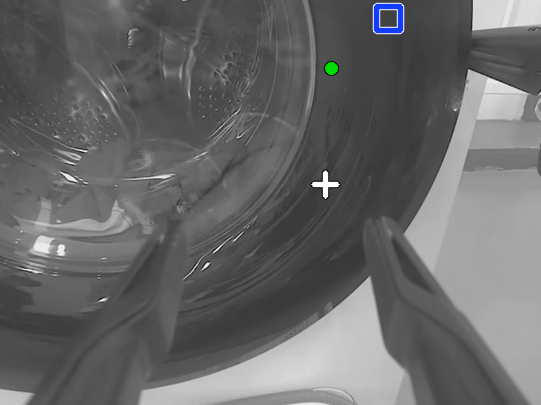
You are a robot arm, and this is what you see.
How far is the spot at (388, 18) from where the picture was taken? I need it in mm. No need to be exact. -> 262
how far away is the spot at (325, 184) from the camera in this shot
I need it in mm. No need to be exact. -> 328
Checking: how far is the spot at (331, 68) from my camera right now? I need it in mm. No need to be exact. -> 294
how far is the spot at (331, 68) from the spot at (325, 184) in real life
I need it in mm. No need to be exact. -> 83
